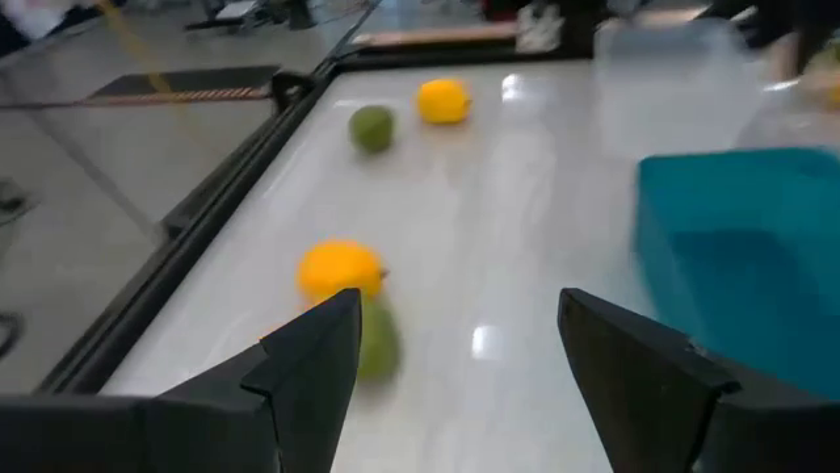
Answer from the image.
Does the green fruit at (372, 120) stretch wider than 3 cm?
yes
Does the yellow fruit at (441, 93) stretch wider than 10 cm?
no
Between the yellow fruit at (441, 93) and the green fruit at (372, 120), how far is it? No need to be exact. Answer in a sentence.
The direct distance between the green fruit at (372, 120) and the yellow fruit at (441, 93) works out to 9 cm.
Give the depth of the yellow fruit at (441, 93) relative to the camera. No need to be exact. Answer in a sentence.
The picture puts the yellow fruit at (441, 93) at a depth of 49 cm.
